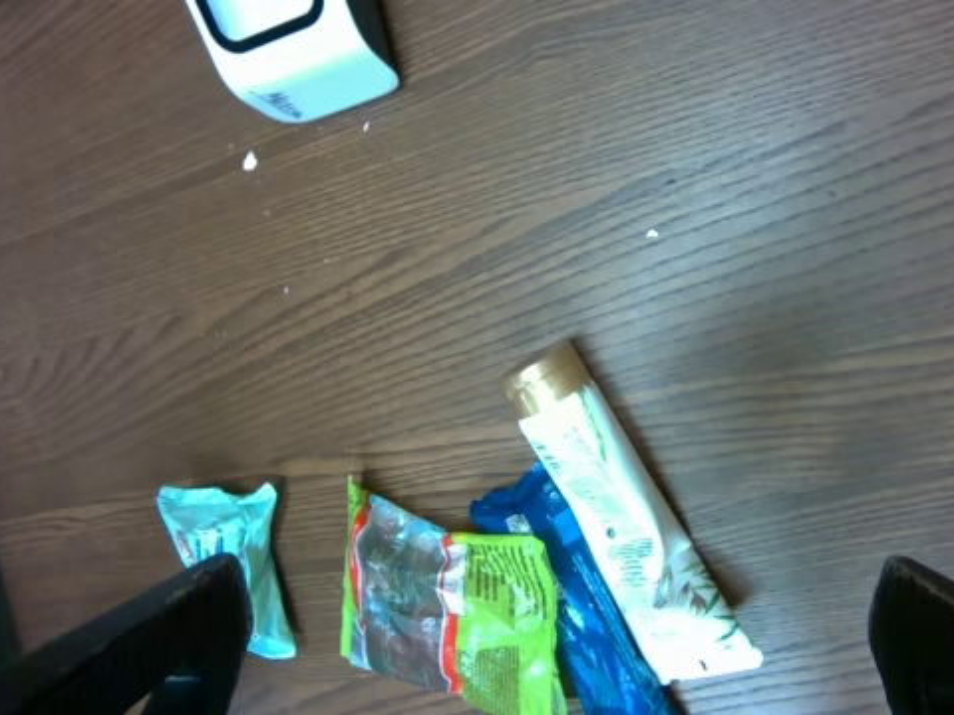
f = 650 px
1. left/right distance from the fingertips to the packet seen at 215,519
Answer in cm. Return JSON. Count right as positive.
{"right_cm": -23.2}
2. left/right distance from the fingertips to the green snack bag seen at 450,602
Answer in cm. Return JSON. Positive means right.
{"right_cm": -6.4}
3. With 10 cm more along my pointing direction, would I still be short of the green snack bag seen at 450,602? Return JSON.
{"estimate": true}
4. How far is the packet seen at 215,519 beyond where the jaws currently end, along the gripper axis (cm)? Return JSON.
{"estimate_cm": 27.3}
